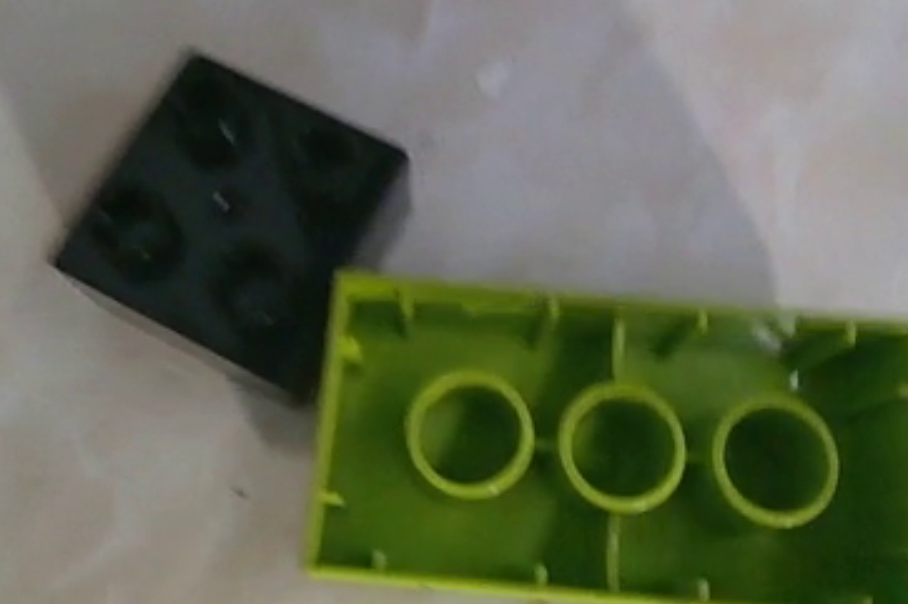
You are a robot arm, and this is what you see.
> Which ways, and how much each, should the gripper shift so its fingertips land on the black square four-stud plastic brick near (234, 221)? Report lengths in centimeters.
Travel 2.3 cm left, 1.9 cm up and 3.2 cm forward.
> How far forward, along the gripper's axis, is the lime green rectangular plastic brick near (618, 452) from the tips of the jaws? Report lengths in centimeters.
Around 1.9 cm to go.
> If the gripper were to line up with the lime green rectangular plastic brick near (618, 452), would it shift left or right?
For the lime green rectangular plastic brick near (618, 452), it's right.
